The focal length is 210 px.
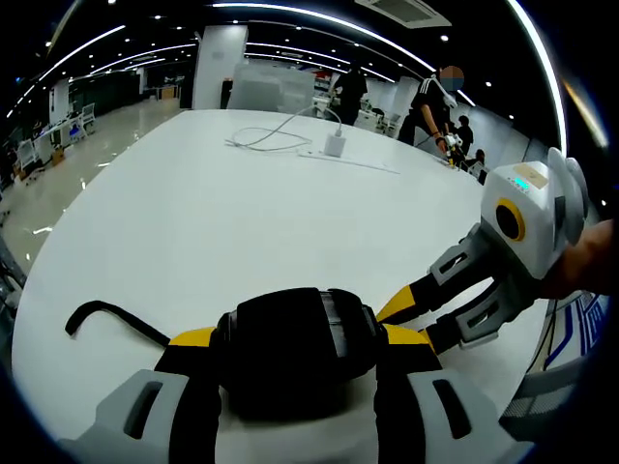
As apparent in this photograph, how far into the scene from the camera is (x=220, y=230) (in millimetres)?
215

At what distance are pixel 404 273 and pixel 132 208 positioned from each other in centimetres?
37.0

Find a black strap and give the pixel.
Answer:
[98, 305]

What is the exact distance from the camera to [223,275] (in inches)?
6.89

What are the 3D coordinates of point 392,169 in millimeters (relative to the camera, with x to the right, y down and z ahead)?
(255, -196, 535)

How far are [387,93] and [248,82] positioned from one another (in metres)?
6.201

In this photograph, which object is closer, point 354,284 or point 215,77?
point 354,284

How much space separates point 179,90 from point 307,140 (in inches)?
196.50

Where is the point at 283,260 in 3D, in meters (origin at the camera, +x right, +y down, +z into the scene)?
(-0.021, 0.024, 0.204)

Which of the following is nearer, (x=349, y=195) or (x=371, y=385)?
(x=371, y=385)

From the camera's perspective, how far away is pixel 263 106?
34.38 inches

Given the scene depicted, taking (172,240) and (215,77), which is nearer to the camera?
(172,240)

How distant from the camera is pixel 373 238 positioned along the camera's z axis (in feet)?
0.869

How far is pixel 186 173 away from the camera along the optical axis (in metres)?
0.293

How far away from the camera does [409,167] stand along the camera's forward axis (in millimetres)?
622

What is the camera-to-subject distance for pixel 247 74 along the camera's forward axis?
763mm

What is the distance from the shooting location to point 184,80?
9.790ft

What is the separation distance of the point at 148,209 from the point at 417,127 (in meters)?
1.498
